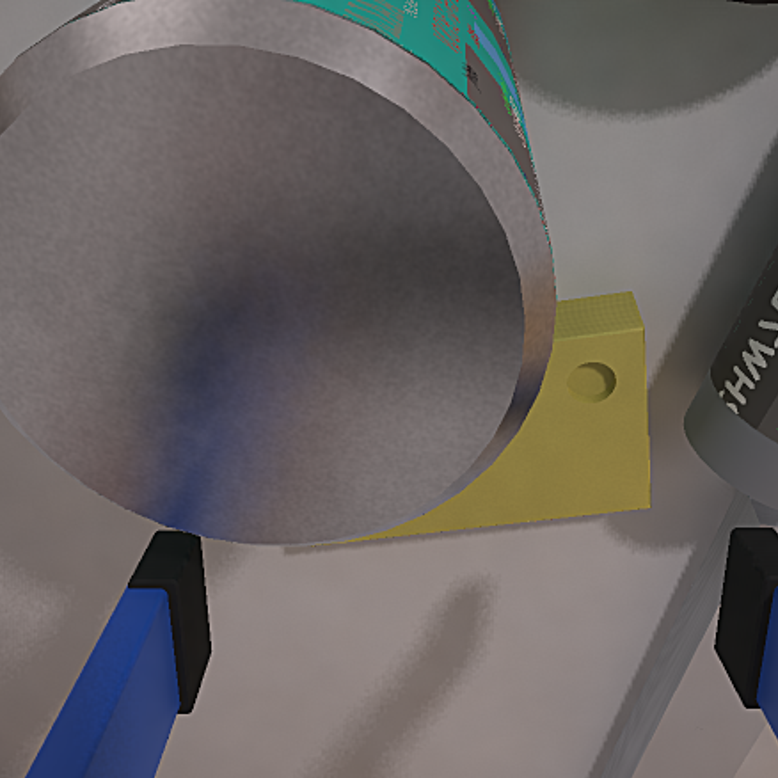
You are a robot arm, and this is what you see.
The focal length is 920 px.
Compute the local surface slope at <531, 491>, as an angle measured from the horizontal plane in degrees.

0

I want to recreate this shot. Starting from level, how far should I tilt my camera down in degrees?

57

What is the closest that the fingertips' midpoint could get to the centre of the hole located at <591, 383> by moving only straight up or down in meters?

0.031

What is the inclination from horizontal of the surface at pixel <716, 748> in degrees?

0

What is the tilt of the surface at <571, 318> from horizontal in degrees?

90

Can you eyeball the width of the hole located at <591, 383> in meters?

0.012

